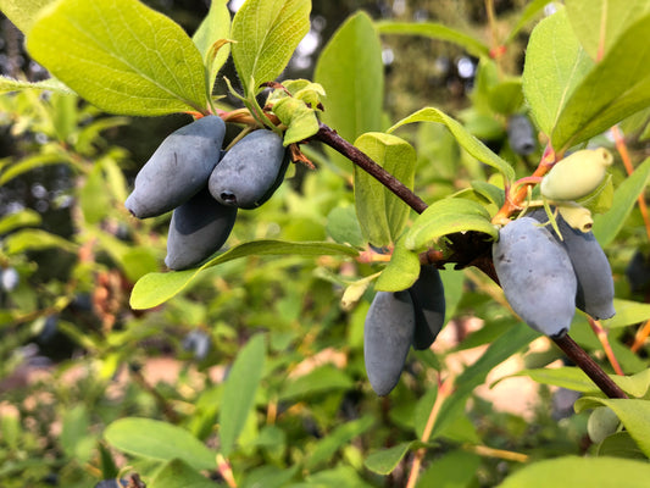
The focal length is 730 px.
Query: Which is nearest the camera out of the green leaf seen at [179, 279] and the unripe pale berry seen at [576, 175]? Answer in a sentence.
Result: The unripe pale berry is nearer the lens.
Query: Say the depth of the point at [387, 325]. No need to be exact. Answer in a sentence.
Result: It's about 6 in away.
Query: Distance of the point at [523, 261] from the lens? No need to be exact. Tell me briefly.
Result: Maybe 5 in.
